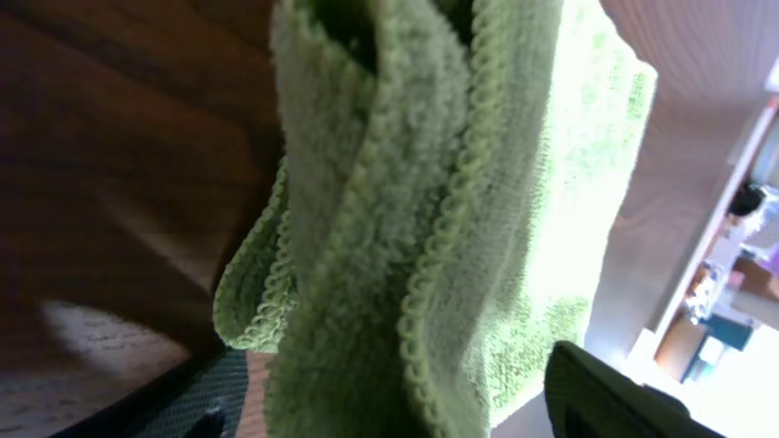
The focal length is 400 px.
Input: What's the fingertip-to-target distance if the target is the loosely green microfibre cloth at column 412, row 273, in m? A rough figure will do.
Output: 0.04 meters
